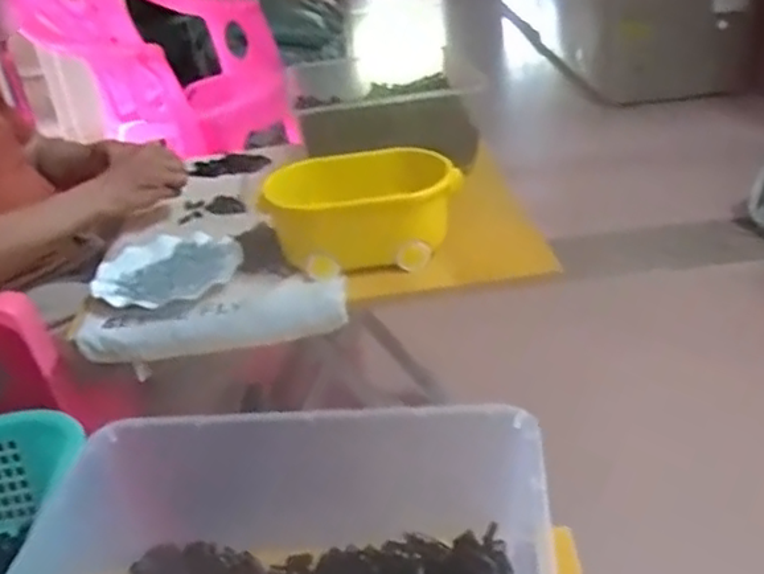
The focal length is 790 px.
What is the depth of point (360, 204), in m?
0.943
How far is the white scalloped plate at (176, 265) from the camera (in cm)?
101.3
